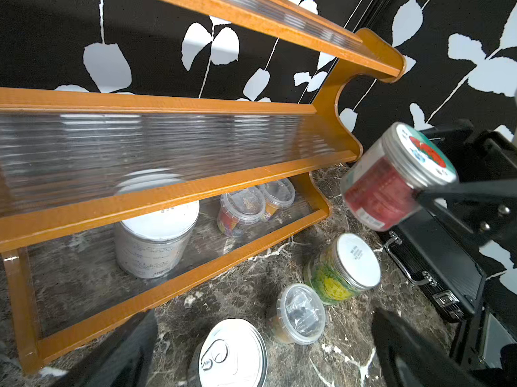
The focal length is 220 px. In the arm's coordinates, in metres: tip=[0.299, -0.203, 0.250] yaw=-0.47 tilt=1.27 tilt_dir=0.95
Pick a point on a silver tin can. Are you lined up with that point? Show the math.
Silver tin can: at (227, 368)
Going straight down, the gripper lands at: (178, 386)
Error right in the picture ≈ 0.039 m
Error up in the picture ≈ 0.010 m
Picture right, in the arm's axes = (cos(yaw), sin(yaw)) = (cos(-0.47), sin(-0.47)) = (0.892, -0.453)
Picture up, in the arm's axes = (-sin(yaw), cos(yaw)) = (0.453, 0.892)
Move = error right × picture right + error up × picture up = 0.039 × (0.892, -0.453) + 0.010 × (0.453, 0.892) = (0.039, -0.009) m
Goal = tip + move = (0.299, -0.203) + (0.039, -0.009) = (0.338, -0.212) m
Length of the move = √(0.039² + (-0.009)²) = 0.040 m
Lined up (within 0.02 m)? 0.040 ≥ 0.02, so no
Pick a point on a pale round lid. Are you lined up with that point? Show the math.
Pale round lid: at (356, 255)
Going straight down, the gripper lands at: (178, 386)
Error right in the picture ≈ 0.221 m
Error up in the picture ≈ 0.149 m
Picture right, in the arm's axes = (cos(yaw), sin(yaw)) = (cos(-0.47), sin(-0.47)) = (0.892, -0.453)
Picture up, in the arm's axes = (-sin(yaw), cos(yaw)) = (0.453, 0.892)
Move = error right × picture right + error up × picture up = 0.221 × (0.892, -0.453) + 0.149 × (0.453, 0.892) = (0.265, 0.033) m
Goal = tip + move = (0.299, -0.203) + (0.265, 0.033) = (0.564, -0.170) m
Length of the move = √(0.265² + 0.033²) = 0.267 m
Lined up (within 0.02 m)? 0.267 ≥ 0.02, so no
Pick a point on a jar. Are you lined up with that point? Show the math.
Jar: at (403, 164)
Going straight down, the gripper lands at: (178, 386)
Error right in the picture ≈ 0.131 m
Error up in the picture ≈ 0.134 m
Picture right, in the arm's axes = (cos(yaw), sin(yaw)) = (cos(-0.47), sin(-0.47)) = (0.892, -0.453)
Picture up, in the arm's axes = (-sin(yaw), cos(yaw)) = (0.453, 0.892)
Move = error right × picture right + error up × picture up = 0.131 × (0.892, -0.453) + 0.134 × (0.453, 0.892) = (0.178, 0.060) m
Goal = tip + move = (0.299, -0.203) + (0.178, 0.060) = (0.477, -0.143) m
Length of the move = √(0.178² + 0.060²) = 0.188 m
Lined up (within 0.02 m)? 0.188 ≥ 0.02, so no
